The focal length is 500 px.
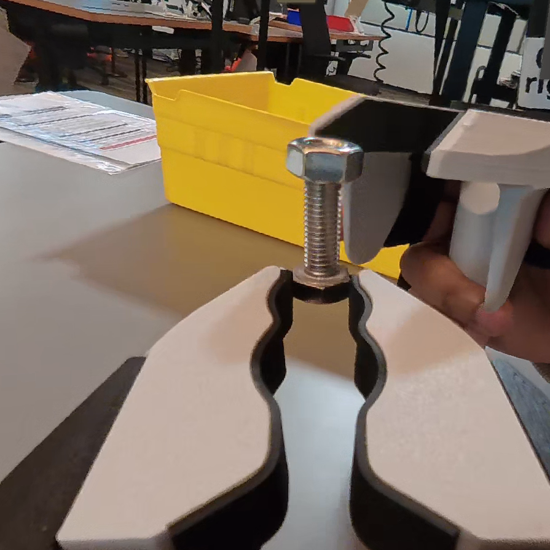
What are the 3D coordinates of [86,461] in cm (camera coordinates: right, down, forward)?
(-2.7, 2.8, 7.6)

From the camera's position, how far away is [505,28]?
2.249 meters

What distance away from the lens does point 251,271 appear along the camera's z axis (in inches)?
14.94

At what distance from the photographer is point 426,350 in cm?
9.2

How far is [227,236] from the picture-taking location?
43.2 centimetres

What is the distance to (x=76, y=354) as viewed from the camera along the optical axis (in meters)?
0.276

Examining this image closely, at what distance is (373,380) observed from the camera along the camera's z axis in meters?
0.097

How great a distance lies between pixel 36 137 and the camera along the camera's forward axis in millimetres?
609

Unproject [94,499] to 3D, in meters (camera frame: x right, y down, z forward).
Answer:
(-0.024, 0.031, 0.070)

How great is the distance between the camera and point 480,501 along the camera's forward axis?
6.3 cm

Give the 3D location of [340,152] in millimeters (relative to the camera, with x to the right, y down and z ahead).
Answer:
(16, -28, 117)

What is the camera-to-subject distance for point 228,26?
295.7 centimetres
